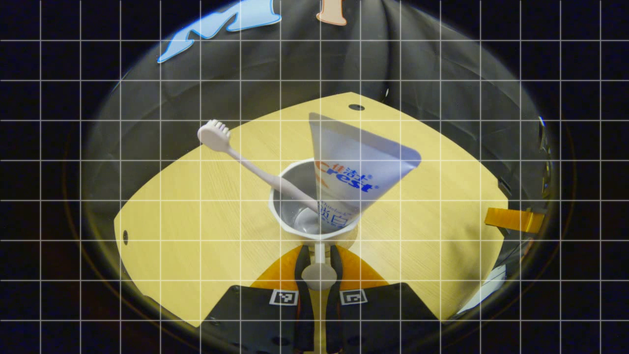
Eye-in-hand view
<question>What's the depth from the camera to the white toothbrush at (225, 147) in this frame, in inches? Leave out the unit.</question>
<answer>3.4</answer>
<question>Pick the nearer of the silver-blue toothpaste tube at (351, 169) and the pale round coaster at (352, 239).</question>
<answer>silver-blue toothpaste tube</answer>
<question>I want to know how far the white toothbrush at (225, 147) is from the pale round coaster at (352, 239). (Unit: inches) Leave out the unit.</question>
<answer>8.2</answer>
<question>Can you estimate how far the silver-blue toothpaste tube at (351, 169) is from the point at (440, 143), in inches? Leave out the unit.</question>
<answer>19.2</answer>
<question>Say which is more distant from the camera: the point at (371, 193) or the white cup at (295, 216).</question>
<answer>white cup at (295, 216)</answer>
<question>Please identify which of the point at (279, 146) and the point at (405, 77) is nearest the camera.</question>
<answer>point at (279, 146)</answer>
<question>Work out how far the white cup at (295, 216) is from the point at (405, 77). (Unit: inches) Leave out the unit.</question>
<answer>33.0</answer>
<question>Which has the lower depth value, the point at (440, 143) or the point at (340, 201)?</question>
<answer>point at (340, 201)</answer>
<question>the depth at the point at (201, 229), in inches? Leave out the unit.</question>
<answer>8.5</answer>
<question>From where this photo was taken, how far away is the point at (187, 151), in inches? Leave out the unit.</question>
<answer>14.9</answer>
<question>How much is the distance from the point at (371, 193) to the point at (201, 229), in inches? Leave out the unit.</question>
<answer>11.6</answer>
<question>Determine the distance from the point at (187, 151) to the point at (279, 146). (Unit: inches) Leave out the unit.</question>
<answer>13.4</answer>
